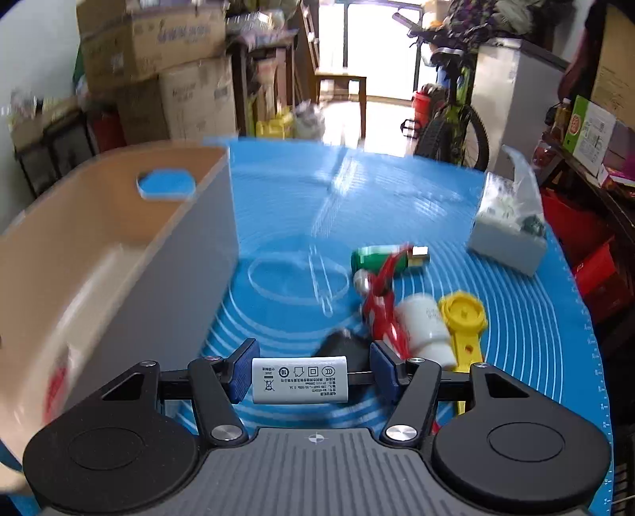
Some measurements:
Between the grey charger @ (301, 380) and the bin @ (119, 254), which is at greater depth?
Answer:
The bin
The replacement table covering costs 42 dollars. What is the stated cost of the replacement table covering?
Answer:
The stated cost of the replacement table covering is 42 dollars.
Range to the blue mat @ (397, 206)? A rough figure will do. Don't use digits.
Answer:
Three hundred sixty-three millimetres
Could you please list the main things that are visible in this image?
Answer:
The visible things include a gripper, a labelled white item, a blue table covering, an open box, a tissue pack, a yellow object, cardboard boxes, a wooden chair and a bicycle.
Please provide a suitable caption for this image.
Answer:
A gripper grasps a labelled white item over a blue-covered table in a cluttered room.
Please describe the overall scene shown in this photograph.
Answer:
A gripper holds a white item with printed label text above a table with a blue covering. A box with a handle opening, a tissue pack and several small objects, including red, green, white and yellow ones, rest on the table. The cluttered room behind contains stacked cardboard boxes, a wooden chair and a bicycle near a bright doorway.
Taking 1200 millimetres as the threshold, is the surface at (360, 47) beyond it from the camera? (Y/N)
Answer:
Y
